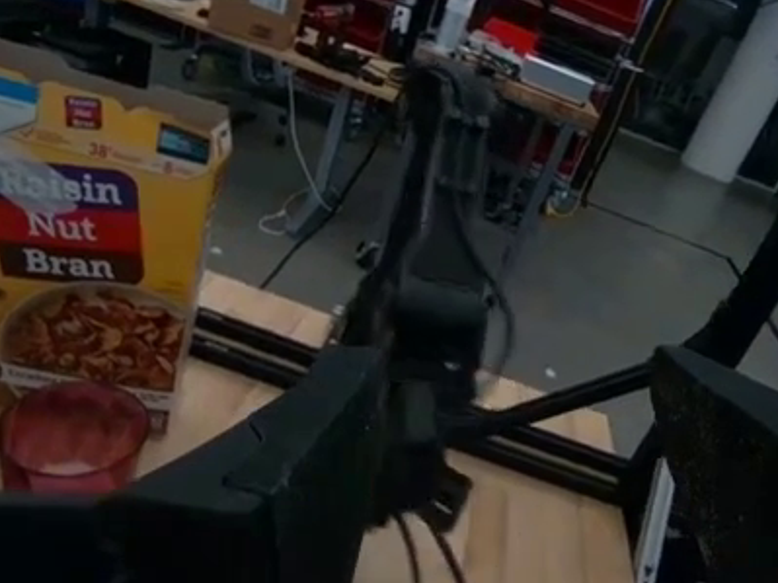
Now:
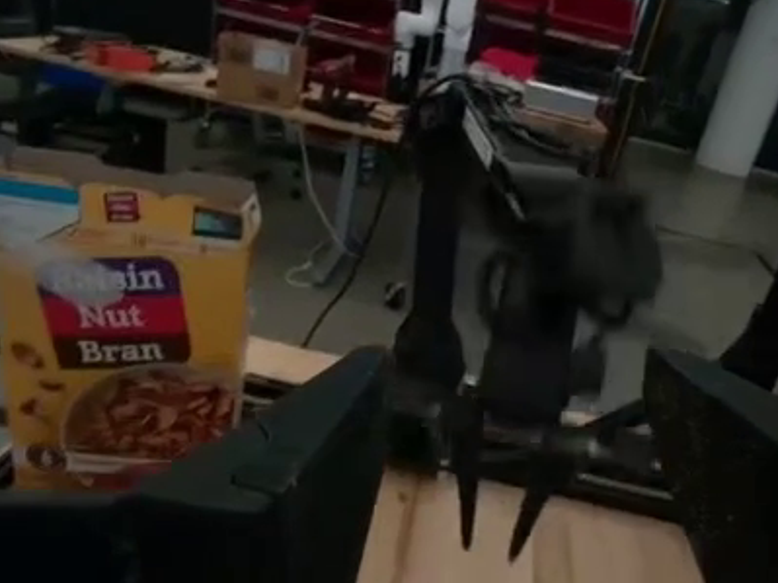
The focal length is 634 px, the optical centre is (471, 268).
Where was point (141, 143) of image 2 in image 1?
[123, 65]
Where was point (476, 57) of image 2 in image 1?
[478, 25]
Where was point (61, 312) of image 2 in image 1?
[8, 216]
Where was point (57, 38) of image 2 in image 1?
out of view
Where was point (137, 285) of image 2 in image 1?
[92, 198]
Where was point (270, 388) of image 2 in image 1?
[224, 326]
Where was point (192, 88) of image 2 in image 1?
[182, 15]
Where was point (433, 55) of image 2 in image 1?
[435, 16]
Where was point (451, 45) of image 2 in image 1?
[454, 9]
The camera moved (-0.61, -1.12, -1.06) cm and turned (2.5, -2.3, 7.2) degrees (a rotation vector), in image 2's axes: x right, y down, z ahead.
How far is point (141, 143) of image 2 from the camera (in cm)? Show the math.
Same point in image 1: (123, 65)
Lens distortion: small
Without the rotation = (123, 65) rotated by (-2.5, 2.3, -7.2) degrees = (139, 141)
Disparity in x = 139 - 141 = -2 px, too small to triangulate
Estimated depth ≈ 288.1 cm
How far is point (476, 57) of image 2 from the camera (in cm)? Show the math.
Same point in image 1: (478, 25)
Lens distortion: small
Without the rotation = (478, 25) rotated by (-2.5, 2.3, -7.2) degrees = (475, 56)
Disparity in x = 475 - 476 = -1 px, too small to triangulate
Estimated depth ≈ 303.4 cm
